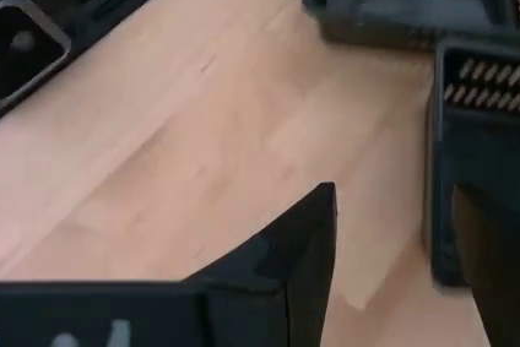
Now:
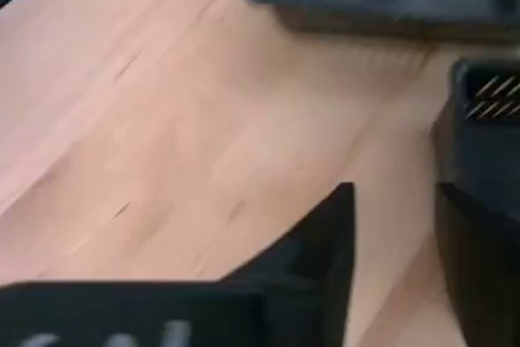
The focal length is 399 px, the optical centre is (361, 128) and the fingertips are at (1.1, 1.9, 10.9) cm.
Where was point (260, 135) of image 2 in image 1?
[303, 122]
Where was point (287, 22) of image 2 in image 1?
[327, 33]
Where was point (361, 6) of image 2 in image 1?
[384, 18]
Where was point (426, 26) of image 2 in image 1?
[434, 37]
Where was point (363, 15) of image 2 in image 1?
[386, 24]
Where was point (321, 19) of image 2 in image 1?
[353, 30]
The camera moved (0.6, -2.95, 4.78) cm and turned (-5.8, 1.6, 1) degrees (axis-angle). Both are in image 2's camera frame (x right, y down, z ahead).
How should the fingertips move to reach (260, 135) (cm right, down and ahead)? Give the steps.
In image 1: (303, 122)
Lens distortion: small
Without the rotation = (303, 122) rotated by (5.8, -1.6, -1) degrees = (291, 82)
Disparity in y = 82 − 135 = -53 px
Pixels from centre = 82 − 128 = -46 px
Depth = (focal length × move down − pixels from centre × move ahead) / disparity = (399 × (-2.95) − (-46) × 4.78) / (-53) = (-1177.05 − (-219.88)) / (-53) = -957.17 / (-53) = 18.1 cm
Right of the camera = (x − centre x) × depth / focal length = (260 − 361) × 18.1 / 399 = -4.6 cm
Down from the camera = (y − centre y) × depth / focal length = (135 − 128) × 18.1 / 399 = 0.3 cm
From the fingertips = (right, down, depth) − fingertips = (-4.6, 0.3, 18.1) − (1.1, 1.9, 10.9) = (-5.7, -1.6, 7.2) cm
Would closing now pinch that exact spot? no
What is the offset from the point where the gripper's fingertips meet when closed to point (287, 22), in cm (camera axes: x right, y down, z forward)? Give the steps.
In image 1: (327, 33)
Lens distortion: small
Without the rotation = (327, 33) rotated by (5.8, -1.6, -1) degrees = (312, -10)
Disparity in y = -10 − 22 = -32 px
Pixels from centre = -10 − 128 = -138 px
Depth = (focal length × move down − pixels from centre × move ahead) / disparity = (399 × (-2.95) − (-138) × 4.78) / (-32) = (-1177.05 − (-659.64)) / (-32) = -517.41 / (-32) = 16.2 cm
Right of the camera = (x − centre x) × depth / focal length = (287 − 361) × 16.2 / 399 = -3.0 cm
Down from the camera = (y − centre y) × depth / focal length = (22 − 128) × 16.2 / 399 = -4.3 cm
From the fingertips = (right, down, depth) − fingertips = (-3.0, -4.3, 16.2) − (1.1, 1.9, 10.9) = (-4.1, -6.2, 5.3) cm
Would closing now pinch that exact spot? no
